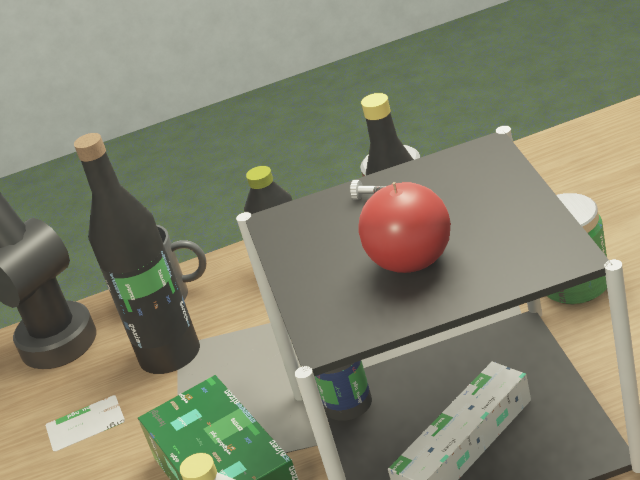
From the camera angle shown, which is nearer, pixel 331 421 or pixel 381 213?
pixel 381 213

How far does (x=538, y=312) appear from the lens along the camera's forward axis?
1451mm

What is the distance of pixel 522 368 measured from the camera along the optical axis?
4.530ft

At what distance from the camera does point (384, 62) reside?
155.51 inches

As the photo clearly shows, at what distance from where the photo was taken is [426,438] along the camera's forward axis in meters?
1.274

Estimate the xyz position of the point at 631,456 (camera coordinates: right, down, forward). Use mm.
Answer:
(294, 204, 1228)

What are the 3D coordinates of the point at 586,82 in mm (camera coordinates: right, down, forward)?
(731, -432, 3576)

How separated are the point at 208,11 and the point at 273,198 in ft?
7.795

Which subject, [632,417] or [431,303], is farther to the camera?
[632,417]

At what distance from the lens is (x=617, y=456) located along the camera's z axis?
1.248 metres

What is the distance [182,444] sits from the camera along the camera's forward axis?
1.325m

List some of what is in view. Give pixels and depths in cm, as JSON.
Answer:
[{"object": "bottle", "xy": [136, 267], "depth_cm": 144.4}]

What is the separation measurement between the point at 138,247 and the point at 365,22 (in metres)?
2.672

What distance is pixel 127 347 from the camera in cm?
159.0

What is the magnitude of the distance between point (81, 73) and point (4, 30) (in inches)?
10.07

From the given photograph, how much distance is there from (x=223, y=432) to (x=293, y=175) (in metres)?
2.238

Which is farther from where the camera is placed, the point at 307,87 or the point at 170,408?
the point at 307,87

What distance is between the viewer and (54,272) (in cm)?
155.2
